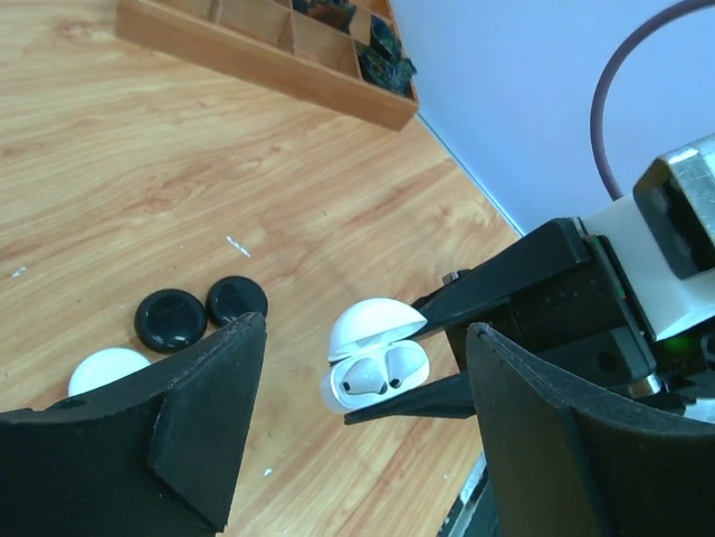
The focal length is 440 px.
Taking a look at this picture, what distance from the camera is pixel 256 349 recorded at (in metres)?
0.140

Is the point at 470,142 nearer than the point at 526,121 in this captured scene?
No

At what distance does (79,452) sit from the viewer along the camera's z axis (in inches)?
2.20

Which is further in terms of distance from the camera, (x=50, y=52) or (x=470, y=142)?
(x=470, y=142)

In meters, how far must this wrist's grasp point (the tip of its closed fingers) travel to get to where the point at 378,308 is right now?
0.027

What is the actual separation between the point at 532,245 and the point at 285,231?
0.281 metres

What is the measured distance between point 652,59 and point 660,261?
0.497 m

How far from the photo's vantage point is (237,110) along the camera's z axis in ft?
1.519

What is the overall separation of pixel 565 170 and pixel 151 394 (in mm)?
685

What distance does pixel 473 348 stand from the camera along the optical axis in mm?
139

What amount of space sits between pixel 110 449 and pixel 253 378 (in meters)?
0.076

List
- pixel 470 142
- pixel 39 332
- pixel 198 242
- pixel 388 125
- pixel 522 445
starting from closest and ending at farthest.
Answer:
pixel 522 445 → pixel 39 332 → pixel 198 242 → pixel 388 125 → pixel 470 142

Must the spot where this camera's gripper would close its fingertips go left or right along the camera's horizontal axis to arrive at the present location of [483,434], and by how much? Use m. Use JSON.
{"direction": "right", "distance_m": 0.035}

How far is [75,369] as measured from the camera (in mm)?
280

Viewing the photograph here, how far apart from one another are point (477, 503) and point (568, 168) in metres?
0.486

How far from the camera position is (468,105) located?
2.257 ft

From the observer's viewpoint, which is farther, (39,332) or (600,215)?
(39,332)

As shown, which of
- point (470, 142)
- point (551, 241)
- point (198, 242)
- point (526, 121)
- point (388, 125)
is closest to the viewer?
point (551, 241)

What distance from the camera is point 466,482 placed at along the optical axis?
396mm

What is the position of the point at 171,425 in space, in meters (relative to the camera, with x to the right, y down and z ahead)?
(-0.036, 0.029, 0.081)

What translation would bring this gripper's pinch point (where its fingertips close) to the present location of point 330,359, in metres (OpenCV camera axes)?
(-0.013, 0.016, 0.026)

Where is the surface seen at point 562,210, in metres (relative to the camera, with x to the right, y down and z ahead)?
(0.309, -0.096, 0.677)

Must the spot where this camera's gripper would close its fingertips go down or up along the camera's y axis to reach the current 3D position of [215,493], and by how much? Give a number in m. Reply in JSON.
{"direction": "down", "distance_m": 0.035}

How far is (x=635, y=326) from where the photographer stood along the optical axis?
17.2 cm

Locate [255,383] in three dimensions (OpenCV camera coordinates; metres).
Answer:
(-0.035, 0.035, 0.139)

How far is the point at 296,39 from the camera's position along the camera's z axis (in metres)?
0.545

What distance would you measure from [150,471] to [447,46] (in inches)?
28.37
